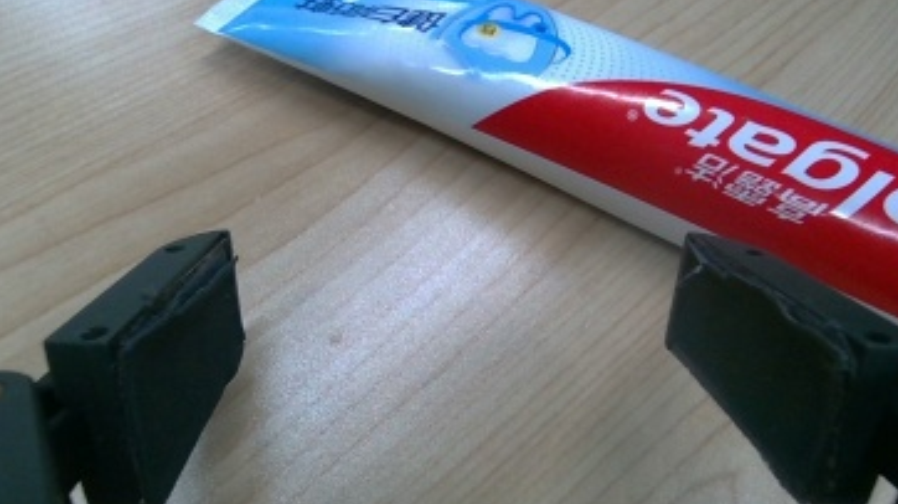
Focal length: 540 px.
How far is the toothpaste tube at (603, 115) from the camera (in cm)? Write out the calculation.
Physical size: about 3.7 cm
Edge pixels: (569, 193), (635, 43)
Size in pixels = sqrt((635 - 569)^2 + (193 - 43)^2) = 164 px
Distance = focal length * physical size / size in pixels = 540 * 3.7 / 164 = 12.2 cm
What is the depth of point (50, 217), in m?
0.119
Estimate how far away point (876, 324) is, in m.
0.067
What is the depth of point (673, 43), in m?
0.173
